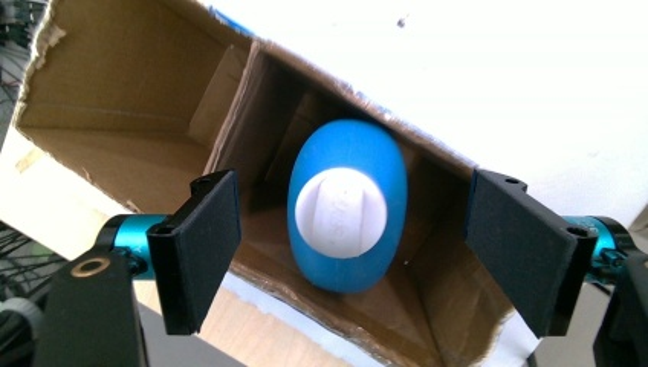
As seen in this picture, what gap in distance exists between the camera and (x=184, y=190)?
0.672 ft

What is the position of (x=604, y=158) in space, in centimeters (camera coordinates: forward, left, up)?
(28.0, -23.9, 2.2)

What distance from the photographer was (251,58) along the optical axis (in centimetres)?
13.7

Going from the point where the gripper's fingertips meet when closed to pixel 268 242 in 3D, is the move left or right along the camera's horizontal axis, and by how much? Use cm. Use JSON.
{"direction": "left", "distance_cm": 4.4}

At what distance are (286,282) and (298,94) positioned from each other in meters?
0.166

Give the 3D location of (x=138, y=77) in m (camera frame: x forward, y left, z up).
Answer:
(0.221, 0.125, 0.071)

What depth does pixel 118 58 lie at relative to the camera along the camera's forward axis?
0.651 feet

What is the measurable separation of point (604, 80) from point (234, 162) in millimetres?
303

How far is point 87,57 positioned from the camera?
0.178 meters

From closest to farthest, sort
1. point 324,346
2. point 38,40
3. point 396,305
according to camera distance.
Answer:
point 38,40
point 396,305
point 324,346

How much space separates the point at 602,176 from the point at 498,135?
0.094 meters

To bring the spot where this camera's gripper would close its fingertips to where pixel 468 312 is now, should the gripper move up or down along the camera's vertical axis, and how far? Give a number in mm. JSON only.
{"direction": "down", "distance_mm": 63}

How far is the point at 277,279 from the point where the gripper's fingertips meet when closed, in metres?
0.073

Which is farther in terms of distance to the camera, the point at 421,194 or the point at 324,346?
the point at 324,346

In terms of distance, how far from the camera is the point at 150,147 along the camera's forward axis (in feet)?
0.773

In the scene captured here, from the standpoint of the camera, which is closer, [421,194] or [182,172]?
[182,172]

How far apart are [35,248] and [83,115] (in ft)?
3.817

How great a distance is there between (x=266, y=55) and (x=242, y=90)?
0.75 inches

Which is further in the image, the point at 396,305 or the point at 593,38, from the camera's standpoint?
the point at 593,38

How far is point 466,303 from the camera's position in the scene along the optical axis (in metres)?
0.186

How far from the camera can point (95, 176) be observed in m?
0.162

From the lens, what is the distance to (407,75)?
29.1cm

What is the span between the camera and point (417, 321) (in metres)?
0.206

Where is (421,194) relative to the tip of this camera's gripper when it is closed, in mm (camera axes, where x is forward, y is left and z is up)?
(184, -77, -3)

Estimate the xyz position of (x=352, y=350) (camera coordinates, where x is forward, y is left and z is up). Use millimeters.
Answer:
(332, -28, -168)

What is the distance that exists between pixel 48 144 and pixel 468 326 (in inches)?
9.19

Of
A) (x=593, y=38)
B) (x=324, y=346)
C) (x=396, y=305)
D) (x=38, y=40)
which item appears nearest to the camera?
(x=38, y=40)
